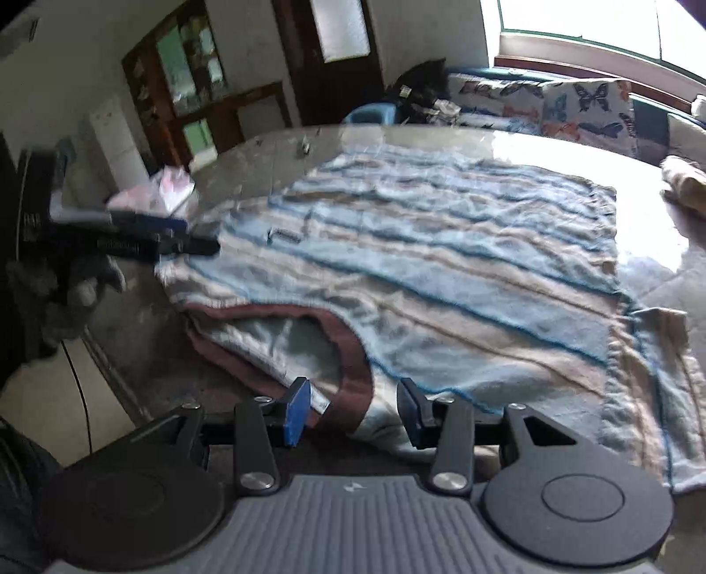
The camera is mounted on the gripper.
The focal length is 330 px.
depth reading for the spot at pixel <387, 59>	1.8 m
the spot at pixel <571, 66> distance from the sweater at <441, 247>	2.4 m
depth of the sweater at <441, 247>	0.3 m
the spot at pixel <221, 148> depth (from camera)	3.0 m
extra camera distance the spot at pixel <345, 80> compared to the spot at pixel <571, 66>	0.9 m
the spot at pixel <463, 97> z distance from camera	1.6 m
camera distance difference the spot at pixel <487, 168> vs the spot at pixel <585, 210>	0.1 m
